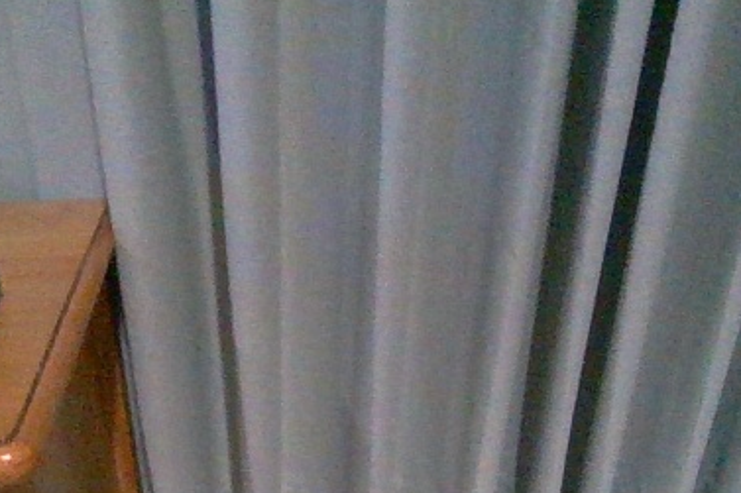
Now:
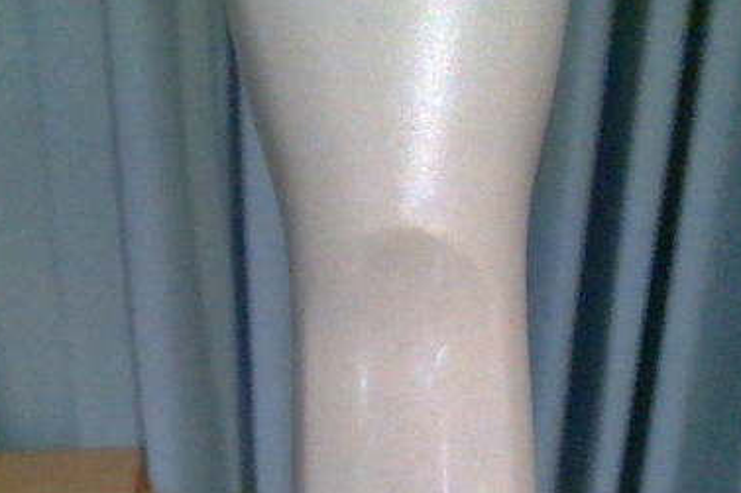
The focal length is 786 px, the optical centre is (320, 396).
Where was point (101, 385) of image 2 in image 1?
[56, 120]
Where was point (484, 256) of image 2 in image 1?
moved
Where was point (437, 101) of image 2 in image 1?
out of view
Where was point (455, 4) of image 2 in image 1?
out of view
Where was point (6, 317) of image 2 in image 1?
out of view
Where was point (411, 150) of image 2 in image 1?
out of view
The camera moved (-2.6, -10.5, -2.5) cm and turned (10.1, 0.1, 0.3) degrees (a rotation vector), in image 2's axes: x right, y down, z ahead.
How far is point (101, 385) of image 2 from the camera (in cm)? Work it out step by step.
In image 1: (56, 120)
Lens distortion: small
Corrected for the turn = (56, 120) rotated by (-10.1, -0.1, -0.3) degrees = (65, 269)
Disparity in y = 269 - 385 = -116 px
Pixels from centre = 269 - 396 = -127 px
Depth = (focal length · move down - pixels from centre · move ahead) / disparity = (786 · (-10.5) - (-127) · (-2.5)) / (-116) = (-8253 - 317.5) / (-116) = -8570.5 / (-116) = 73.9 cm
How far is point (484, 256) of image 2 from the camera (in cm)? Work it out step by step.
In image 1: it moved, so can't triangulate
Estimated depth ≈ 7.8 cm
